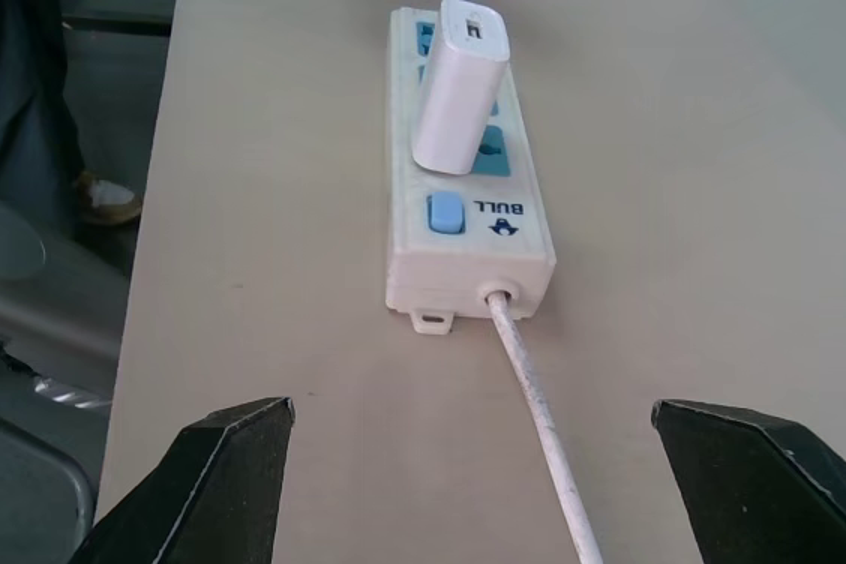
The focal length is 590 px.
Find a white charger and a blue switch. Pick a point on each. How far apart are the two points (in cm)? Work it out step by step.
White charger: at (470, 44), depth: about 19.2 cm
Blue switch: at (446, 209), depth: about 20.8 cm
Offset in the image plane: about 5.0 cm
Depth offset = 20.8 - 19.2 = 1.6 cm
Distance = sqrt(offset in the image plane^2 + depth offset^2) = sqrt(5.0^2 + 1.6^2) = 5.2 cm
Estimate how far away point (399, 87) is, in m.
0.249
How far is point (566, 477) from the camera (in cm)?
16.0
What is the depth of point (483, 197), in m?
0.220
